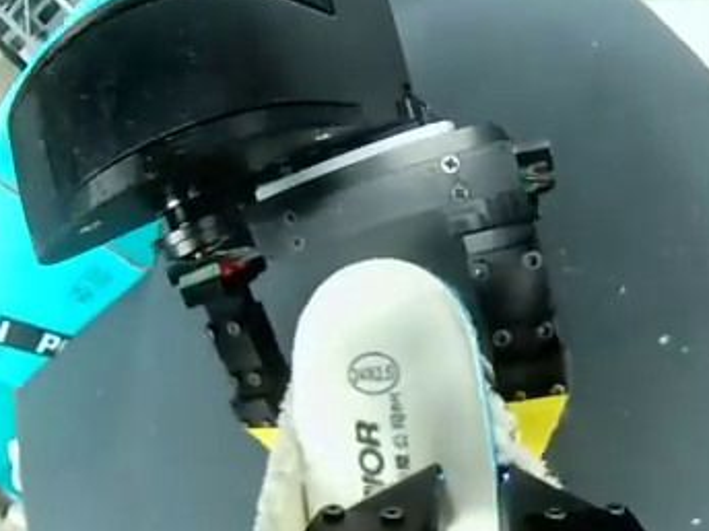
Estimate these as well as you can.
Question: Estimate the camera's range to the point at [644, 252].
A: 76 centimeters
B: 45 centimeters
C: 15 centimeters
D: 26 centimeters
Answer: C

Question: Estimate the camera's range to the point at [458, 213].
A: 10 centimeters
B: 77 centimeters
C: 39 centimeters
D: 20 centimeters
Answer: A

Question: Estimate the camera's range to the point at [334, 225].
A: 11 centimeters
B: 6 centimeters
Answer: A

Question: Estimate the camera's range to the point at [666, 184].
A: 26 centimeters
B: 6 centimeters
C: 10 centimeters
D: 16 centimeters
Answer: D

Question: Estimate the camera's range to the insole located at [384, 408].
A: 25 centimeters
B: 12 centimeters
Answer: B

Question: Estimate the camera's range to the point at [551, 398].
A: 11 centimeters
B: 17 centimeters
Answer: A

